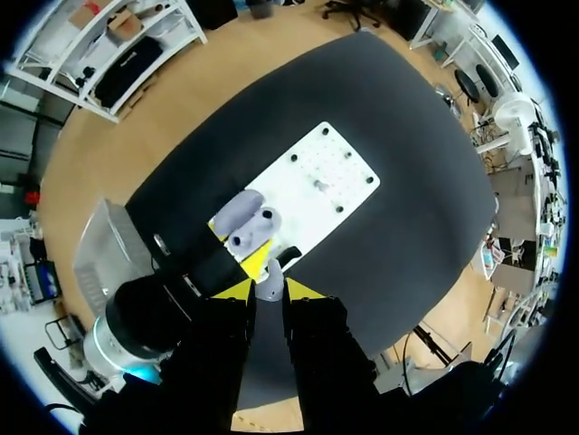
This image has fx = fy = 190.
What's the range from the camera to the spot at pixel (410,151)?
12.5 inches
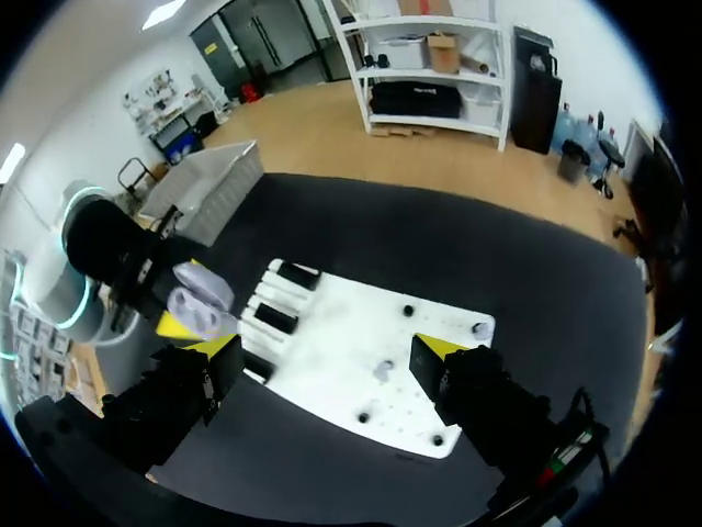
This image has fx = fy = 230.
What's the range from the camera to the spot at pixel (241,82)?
124.3 inches
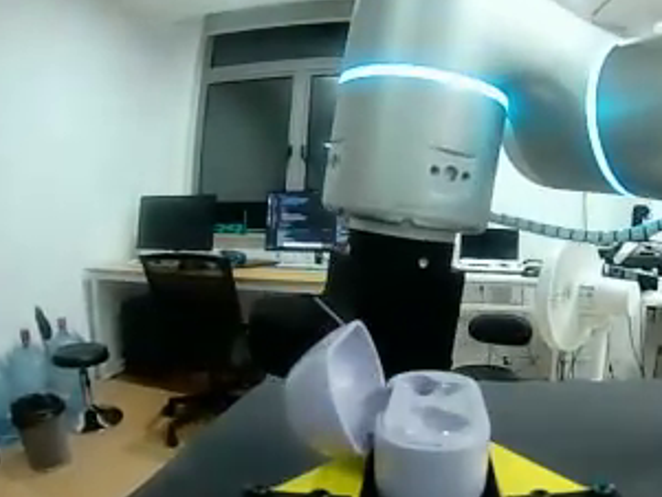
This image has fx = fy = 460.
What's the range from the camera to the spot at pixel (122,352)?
108.4 inches
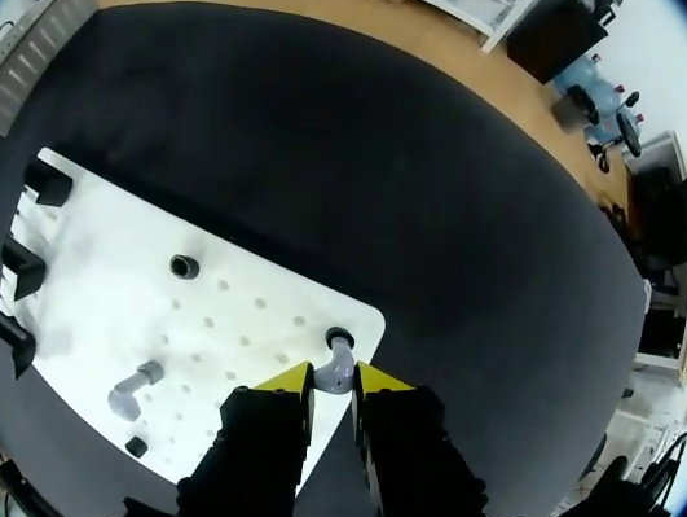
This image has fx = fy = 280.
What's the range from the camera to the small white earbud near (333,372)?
3.6 inches
